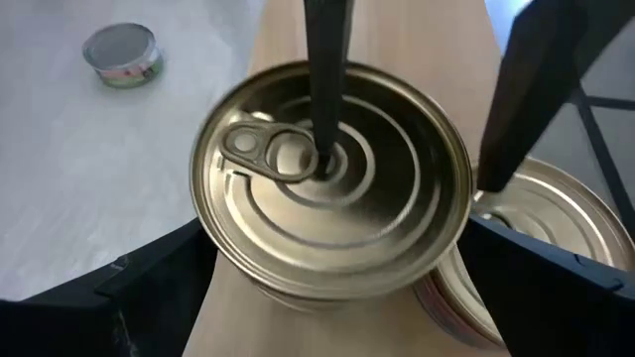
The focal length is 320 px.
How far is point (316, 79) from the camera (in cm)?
10.6
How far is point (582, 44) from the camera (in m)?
0.094
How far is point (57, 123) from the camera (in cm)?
39.2
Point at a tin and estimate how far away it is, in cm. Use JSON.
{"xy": [387, 207], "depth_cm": 10.8}
